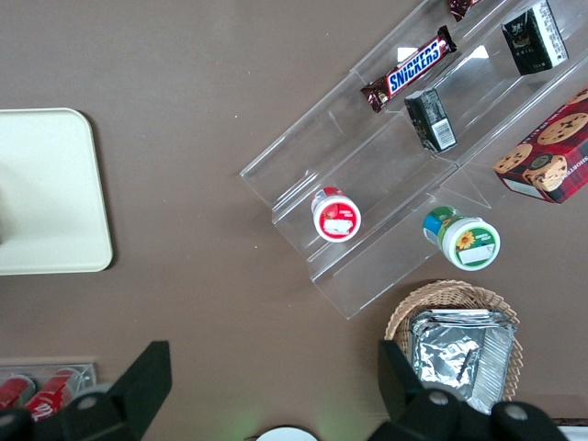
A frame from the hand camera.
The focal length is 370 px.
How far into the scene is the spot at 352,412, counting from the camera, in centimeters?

68.4

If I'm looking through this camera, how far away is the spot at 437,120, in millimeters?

412

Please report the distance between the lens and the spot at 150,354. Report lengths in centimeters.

12.7

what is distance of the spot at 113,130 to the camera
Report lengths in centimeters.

53.6

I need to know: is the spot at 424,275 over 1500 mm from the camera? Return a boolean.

false

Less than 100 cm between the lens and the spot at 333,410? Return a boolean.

true

